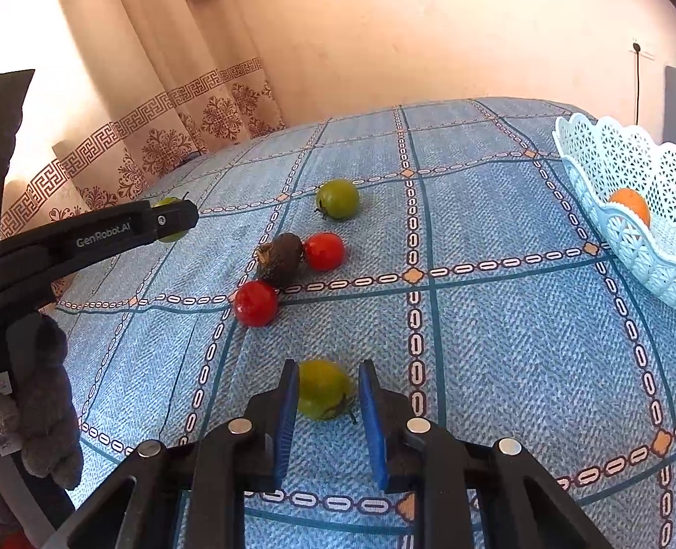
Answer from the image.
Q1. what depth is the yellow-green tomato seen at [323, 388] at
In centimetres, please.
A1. roughly 11.7 cm

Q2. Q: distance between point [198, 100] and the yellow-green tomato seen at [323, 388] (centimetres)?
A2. roughly 83.7 cm

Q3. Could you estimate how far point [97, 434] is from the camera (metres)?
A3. roughly 0.145 m

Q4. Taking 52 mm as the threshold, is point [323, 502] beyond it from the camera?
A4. yes

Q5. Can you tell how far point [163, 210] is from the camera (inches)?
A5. roughly 5.8 in

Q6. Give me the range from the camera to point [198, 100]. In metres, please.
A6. roughly 0.655 m

